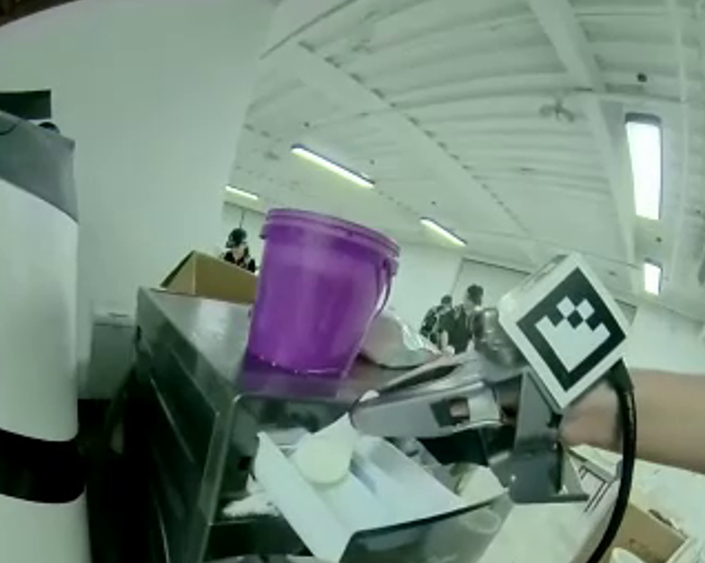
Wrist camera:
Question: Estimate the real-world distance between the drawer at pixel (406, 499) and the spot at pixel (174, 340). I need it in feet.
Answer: 1.1

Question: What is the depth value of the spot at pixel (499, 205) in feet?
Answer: 14.5

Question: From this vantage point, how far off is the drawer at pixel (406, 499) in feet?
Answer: 0.9

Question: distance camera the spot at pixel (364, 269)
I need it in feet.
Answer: 1.2

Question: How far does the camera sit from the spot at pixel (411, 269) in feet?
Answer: 22.4

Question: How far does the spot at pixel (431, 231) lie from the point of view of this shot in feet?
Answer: 20.0

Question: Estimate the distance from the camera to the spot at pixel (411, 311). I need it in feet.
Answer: 21.8

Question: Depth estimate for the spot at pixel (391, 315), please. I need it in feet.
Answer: 1.9

